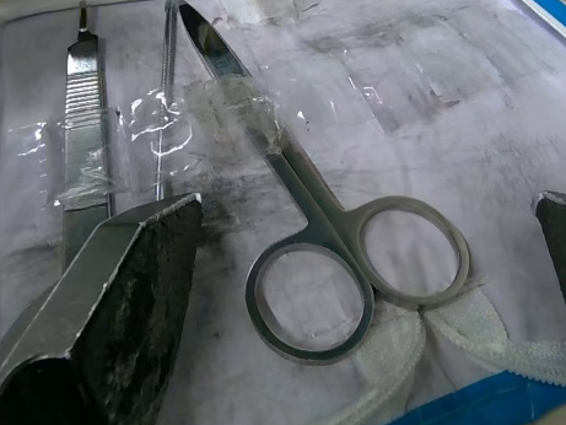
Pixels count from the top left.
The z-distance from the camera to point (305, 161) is 11.7 centimetres.
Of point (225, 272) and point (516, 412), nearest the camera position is point (516, 412).
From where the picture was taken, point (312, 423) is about 8.2 centimetres away.
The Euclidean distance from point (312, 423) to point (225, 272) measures 3.4 centimetres.
